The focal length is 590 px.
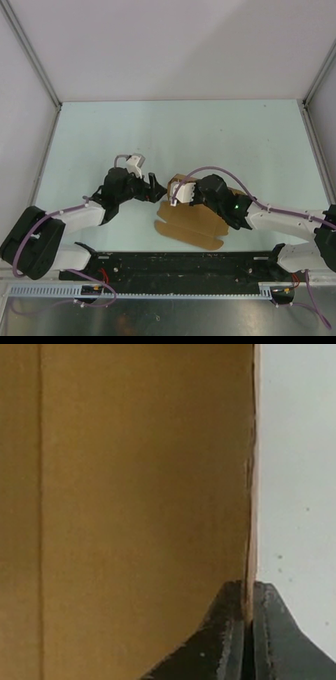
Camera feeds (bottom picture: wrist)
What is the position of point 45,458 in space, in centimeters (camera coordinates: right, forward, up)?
(-4.8, 25.0, 2.1)

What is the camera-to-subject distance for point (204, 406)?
21.0 cm

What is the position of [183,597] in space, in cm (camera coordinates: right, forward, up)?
(0.6, 22.1, -3.1)

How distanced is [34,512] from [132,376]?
0.224 ft

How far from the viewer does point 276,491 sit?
0.335 m

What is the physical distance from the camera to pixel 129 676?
238 millimetres

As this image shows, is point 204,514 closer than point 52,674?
Yes

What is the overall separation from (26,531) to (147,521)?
5.2 centimetres

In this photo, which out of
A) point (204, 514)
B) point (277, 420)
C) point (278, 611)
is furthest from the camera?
point (277, 420)

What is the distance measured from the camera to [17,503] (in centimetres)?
24.5

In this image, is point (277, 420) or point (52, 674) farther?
point (277, 420)

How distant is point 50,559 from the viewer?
251mm

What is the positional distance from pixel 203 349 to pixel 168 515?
0.060m

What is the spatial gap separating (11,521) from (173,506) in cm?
6.7

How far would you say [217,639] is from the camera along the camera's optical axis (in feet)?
0.341

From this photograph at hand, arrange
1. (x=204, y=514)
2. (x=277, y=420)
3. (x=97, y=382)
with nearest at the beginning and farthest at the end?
(x=204, y=514)
(x=97, y=382)
(x=277, y=420)

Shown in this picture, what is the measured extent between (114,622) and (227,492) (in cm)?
7.2

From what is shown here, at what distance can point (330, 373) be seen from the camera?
354 mm

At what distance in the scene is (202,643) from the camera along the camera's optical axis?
104 millimetres

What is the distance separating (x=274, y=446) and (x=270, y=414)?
0.018 m

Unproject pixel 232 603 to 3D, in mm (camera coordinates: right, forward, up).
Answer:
(13, 125, -19)

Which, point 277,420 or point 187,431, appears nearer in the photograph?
point 187,431

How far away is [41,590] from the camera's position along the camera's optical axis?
10.03 inches
